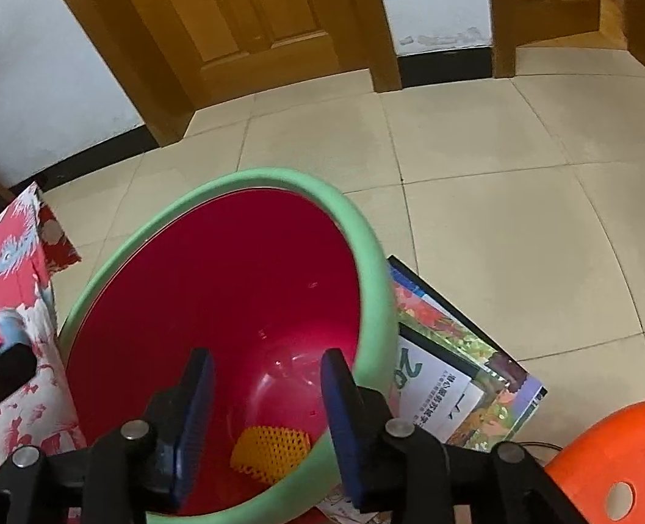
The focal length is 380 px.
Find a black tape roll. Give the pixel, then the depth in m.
I'd need a view that shows the black tape roll, and this one doesn't.

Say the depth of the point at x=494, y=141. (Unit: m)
roughly 0.972 m

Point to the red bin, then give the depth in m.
x=248, y=286, 0.357 m

